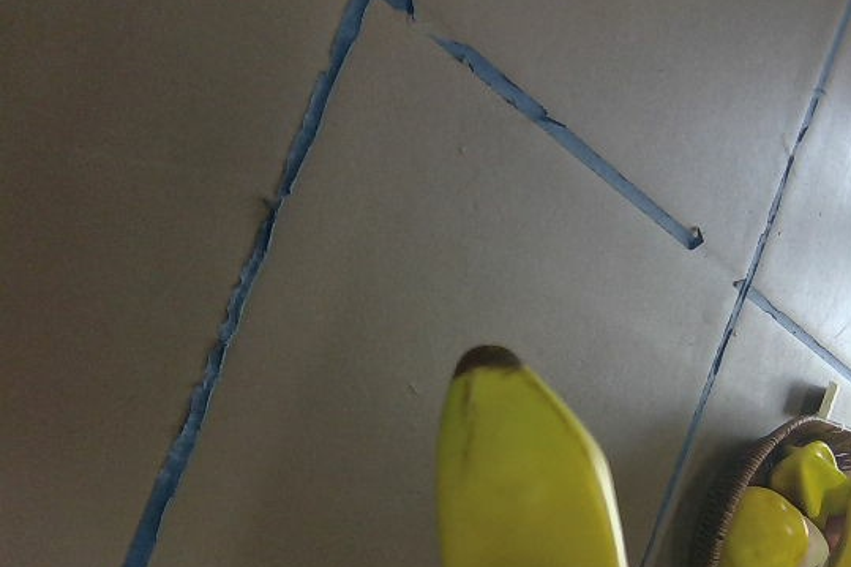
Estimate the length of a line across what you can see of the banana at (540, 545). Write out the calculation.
True size ≈ 3.0 cm
Opposite edges: (444, 560), (620, 534)
Size in pixels = √((620 − 444)² + (560 − 534)²) = 178 px
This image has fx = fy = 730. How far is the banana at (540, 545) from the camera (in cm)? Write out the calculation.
Depth = focal length × true size ÷ size in pixels = 730 × 3.0 ÷ 178 = 12.3 cm
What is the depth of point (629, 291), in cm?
49.4
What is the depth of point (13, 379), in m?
0.262
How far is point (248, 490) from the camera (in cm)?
33.6
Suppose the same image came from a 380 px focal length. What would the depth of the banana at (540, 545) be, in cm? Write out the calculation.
Depth = focal length × true size ÷ size in pixels = 380 × 3.0 ÷ 178 = 6.4 cm
